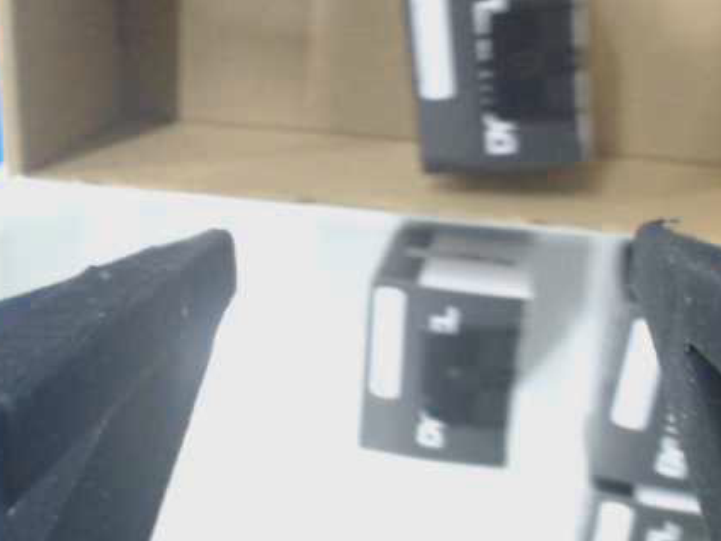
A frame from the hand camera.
The range from the camera to the point at (476, 512) is 41.2cm.
From the viewpoint of this photo, the point at (611, 410) is 33.2cm away.
When the point at (230, 363) and the point at (650, 252) are compared by distance to the camera, the closer is the point at (650, 252).
For the point at (145, 489) versus the point at (526, 387), closer to the camera is the point at (145, 489).
The distance separating the point at (611, 410) and the point at (145, 489) is roughly 22.8cm.
The depth of the point at (62, 138) is 33.4cm.
